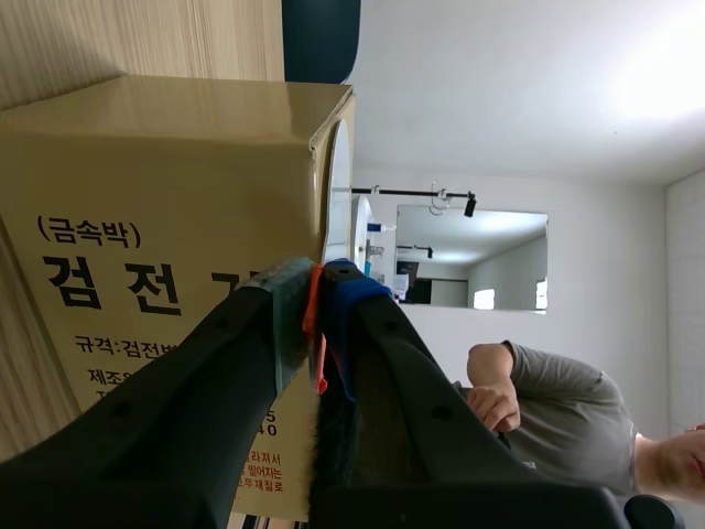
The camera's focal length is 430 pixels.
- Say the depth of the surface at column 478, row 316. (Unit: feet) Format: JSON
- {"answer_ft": 8.3}
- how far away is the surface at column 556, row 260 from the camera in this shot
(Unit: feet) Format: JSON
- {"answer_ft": 8.2}
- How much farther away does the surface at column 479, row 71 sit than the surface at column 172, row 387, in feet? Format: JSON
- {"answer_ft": 5.1}
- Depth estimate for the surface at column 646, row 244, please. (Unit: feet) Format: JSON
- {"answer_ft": 8.0}
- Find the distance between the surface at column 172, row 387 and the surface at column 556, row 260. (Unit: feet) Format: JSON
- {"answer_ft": 8.9}
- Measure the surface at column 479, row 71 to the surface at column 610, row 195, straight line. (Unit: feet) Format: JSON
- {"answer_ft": 4.5}
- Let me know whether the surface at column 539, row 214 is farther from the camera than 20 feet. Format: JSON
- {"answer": false}
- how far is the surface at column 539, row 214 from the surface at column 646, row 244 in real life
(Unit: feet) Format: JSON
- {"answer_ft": 2.0}
